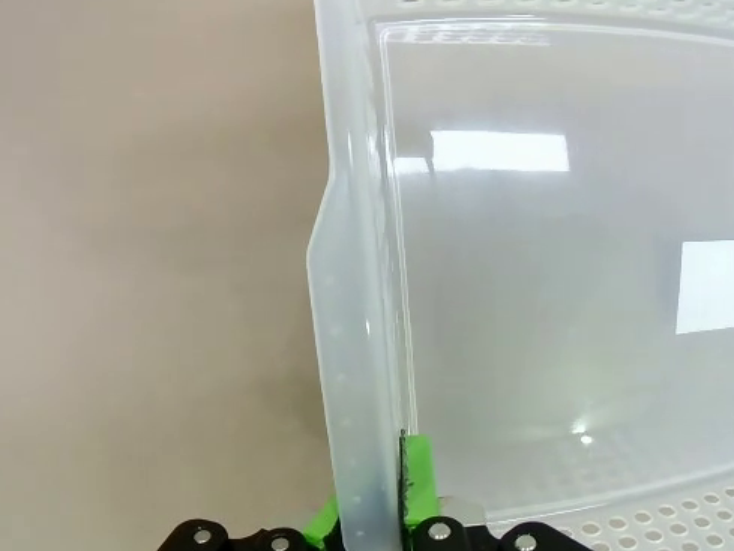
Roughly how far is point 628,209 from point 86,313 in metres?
0.21

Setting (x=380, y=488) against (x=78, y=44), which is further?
(x=78, y=44)

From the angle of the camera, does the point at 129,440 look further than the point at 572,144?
Yes

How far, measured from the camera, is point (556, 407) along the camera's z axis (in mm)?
187

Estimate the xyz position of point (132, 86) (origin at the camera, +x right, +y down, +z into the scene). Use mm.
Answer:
(-88, -72, 184)

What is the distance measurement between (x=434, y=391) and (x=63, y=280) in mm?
155

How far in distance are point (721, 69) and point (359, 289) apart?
16.3cm

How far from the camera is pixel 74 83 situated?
0.607ft

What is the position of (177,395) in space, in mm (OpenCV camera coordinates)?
(-77, 48, 208)

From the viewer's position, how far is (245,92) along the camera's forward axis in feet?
0.60

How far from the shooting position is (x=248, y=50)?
180mm

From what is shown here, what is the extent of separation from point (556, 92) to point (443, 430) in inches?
4.87

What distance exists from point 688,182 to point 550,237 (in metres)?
0.06

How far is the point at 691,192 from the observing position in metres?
0.17

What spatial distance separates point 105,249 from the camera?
0.20m

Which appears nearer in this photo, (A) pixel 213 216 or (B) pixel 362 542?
(B) pixel 362 542

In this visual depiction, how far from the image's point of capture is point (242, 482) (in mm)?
214

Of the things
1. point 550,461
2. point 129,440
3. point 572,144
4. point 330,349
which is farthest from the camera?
point 129,440

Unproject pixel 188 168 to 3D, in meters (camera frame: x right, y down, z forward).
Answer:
(-0.065, -0.039, 0.190)

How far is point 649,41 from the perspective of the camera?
0.16m

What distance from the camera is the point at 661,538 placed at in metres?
0.17

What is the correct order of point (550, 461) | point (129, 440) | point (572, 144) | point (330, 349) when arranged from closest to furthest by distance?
point (330, 349)
point (572, 144)
point (550, 461)
point (129, 440)

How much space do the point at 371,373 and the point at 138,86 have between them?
14.9cm
